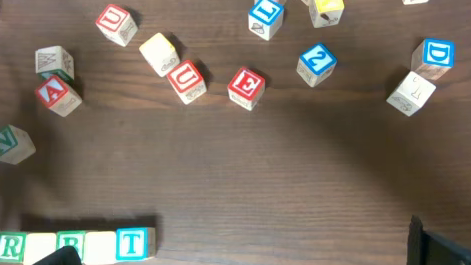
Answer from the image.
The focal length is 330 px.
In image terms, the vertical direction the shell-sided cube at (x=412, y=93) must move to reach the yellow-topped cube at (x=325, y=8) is up.
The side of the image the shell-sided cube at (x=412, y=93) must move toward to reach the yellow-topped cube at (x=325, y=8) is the left.
